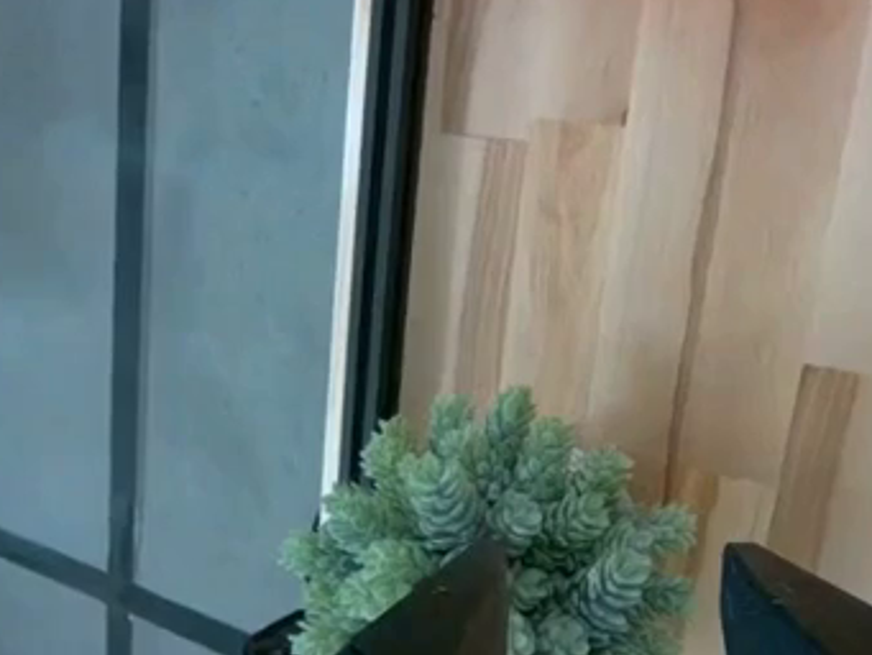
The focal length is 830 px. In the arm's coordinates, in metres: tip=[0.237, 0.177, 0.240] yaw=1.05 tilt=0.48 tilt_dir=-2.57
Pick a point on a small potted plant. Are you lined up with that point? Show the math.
Small potted plant: pixel (574, 566)
Where the gripper would land: (827, 403)
Error right in the image ≈ -0.070 m
Error up in the image ≈ -0.049 m
Image right, in the arm's axes = (cos(yaw), sin(yaw)) = (cos(1.05), sin(1.05)) = (0.498, 0.867)
Image up, in the arm's axes = (-sin(yaw), cos(yaw)) = (-0.867, 0.498)
Move = error right × image right + error up × image up = -0.070 × (0.498, 0.867) + (-0.049) × (-0.867, 0.498) = (0.008, -0.085) m
Goal = tip + move = (0.237, 0.177) + (0.008, -0.085) = (0.245, 0.092) m
Length of the move = √(0.008² + (-0.085)²) = 0.085 m
Lined up (within 0.02 m)? 0.085 ≥ 0.02, so no
